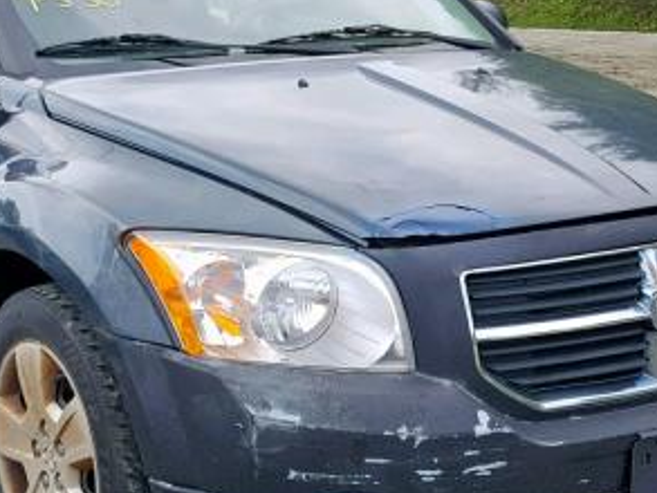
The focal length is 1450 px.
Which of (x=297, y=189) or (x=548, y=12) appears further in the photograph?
(x=548, y=12)

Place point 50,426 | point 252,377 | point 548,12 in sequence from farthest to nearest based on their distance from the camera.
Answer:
1. point 548,12
2. point 50,426
3. point 252,377

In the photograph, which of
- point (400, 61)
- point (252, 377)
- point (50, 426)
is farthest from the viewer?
point (400, 61)

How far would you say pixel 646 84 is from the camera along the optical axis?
48.6 feet

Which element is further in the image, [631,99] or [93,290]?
[631,99]

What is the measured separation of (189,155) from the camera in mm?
3067

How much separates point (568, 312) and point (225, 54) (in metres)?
1.37

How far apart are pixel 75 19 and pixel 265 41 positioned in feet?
1.72

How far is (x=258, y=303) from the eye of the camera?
280 centimetres

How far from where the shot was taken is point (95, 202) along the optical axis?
3.05m

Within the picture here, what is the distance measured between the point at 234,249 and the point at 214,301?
110 millimetres

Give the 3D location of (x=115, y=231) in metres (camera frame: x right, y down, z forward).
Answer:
(-0.44, -0.03, 2.96)

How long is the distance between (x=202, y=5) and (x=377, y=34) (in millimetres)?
521

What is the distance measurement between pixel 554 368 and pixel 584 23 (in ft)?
90.8

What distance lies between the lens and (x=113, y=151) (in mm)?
3187

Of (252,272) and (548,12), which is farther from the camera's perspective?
(548,12)

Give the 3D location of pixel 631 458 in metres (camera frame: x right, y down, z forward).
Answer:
(0.59, 0.41, 2.84)

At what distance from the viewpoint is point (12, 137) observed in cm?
343

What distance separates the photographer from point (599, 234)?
2908 millimetres

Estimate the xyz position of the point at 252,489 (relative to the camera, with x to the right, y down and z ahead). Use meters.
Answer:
(-0.15, 0.47, 2.76)

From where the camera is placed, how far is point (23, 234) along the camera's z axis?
3.19m

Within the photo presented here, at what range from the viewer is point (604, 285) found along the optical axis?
9.54 ft

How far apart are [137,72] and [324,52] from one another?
575 mm
